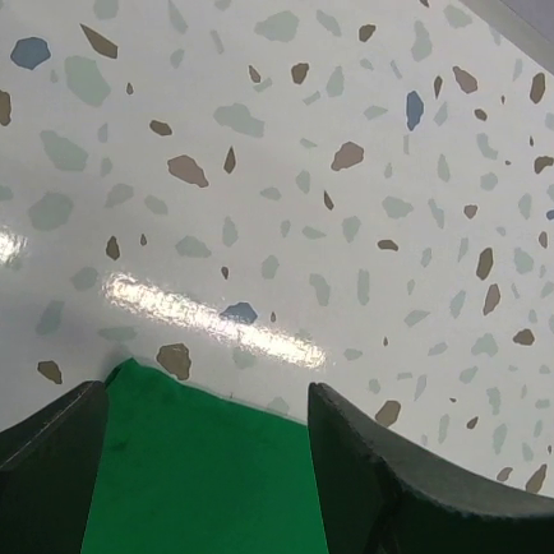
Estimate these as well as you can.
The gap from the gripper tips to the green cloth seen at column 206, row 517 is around 123 mm.
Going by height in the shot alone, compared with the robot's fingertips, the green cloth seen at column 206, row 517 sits lower.
